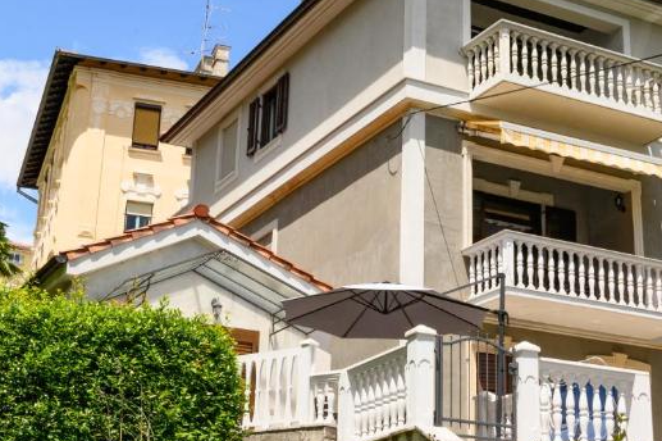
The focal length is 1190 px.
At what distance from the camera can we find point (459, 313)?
16.2 m

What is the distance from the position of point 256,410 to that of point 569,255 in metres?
7.64

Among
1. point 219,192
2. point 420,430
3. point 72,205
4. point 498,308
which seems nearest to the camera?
point 420,430

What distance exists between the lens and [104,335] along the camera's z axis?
1290 centimetres

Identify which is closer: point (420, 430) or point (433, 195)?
point (420, 430)

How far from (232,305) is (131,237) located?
1964 mm

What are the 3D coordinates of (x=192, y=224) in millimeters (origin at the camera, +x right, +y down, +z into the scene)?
(-2206, 68, 19370)

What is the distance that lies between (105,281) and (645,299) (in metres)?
9.16

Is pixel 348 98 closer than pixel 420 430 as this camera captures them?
No

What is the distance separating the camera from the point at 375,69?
21.3 meters

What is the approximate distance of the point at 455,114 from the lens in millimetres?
20407

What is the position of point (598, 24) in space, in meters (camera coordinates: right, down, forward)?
(5.18, -3.79, 22.69)

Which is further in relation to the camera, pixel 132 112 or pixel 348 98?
pixel 132 112

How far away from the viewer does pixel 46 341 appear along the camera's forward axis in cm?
1279

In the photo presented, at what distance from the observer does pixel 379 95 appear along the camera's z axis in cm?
2089

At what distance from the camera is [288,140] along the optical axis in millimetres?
24383

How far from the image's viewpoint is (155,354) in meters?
13.0

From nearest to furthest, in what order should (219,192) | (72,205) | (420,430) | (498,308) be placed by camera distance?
(420,430)
(498,308)
(219,192)
(72,205)

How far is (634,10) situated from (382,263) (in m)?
7.41

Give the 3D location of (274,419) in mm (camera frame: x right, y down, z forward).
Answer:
(-681, 2435, 14742)

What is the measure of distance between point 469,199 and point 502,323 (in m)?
4.30

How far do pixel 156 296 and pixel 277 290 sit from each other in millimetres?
1906

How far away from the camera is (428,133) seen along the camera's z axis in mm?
20125
